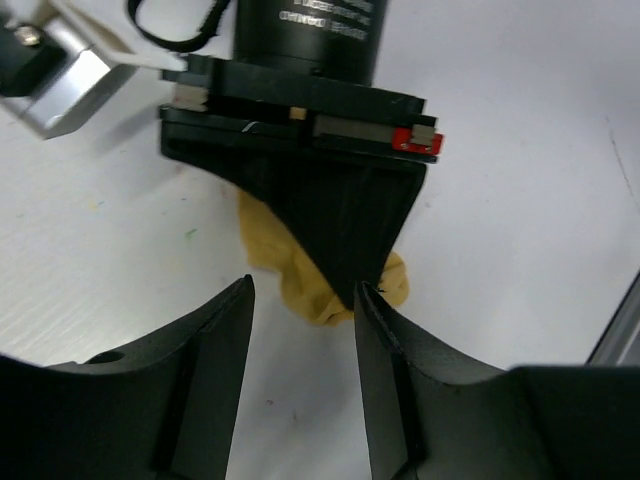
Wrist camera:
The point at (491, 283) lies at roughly 24.2 cm from the camera.
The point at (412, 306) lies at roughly 22.5 cm from the camera.
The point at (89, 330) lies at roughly 18.3 cm from the camera.
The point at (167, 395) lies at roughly 6.6 cm from the camera.
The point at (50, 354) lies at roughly 17.6 cm from the camera.
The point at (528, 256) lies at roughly 25.5 cm from the camera.
